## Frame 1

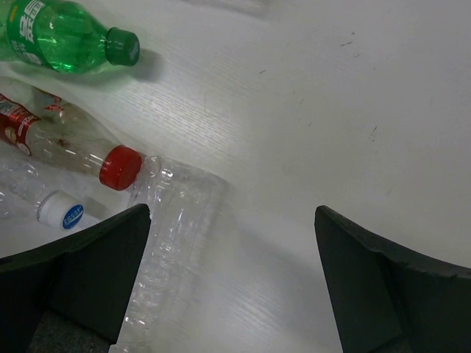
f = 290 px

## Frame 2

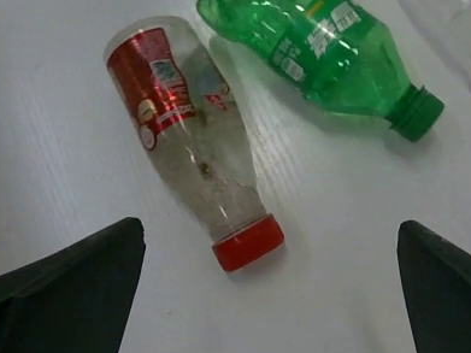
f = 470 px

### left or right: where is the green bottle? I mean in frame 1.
Left

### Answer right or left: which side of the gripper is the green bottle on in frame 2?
Right

